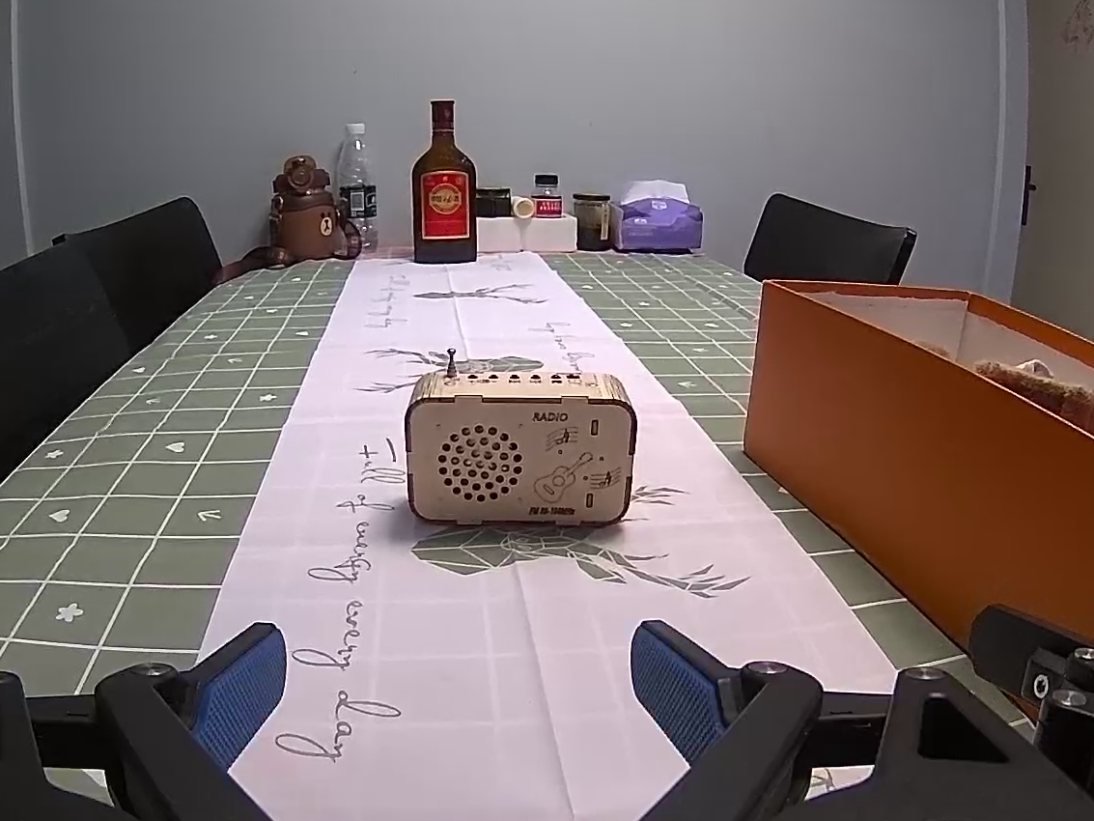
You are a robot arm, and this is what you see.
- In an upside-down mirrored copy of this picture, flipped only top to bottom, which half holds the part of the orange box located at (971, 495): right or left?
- Right.
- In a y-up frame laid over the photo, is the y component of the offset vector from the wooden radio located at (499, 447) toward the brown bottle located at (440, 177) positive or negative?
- Positive.
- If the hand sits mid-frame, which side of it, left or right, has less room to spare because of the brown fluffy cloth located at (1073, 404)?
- Right.
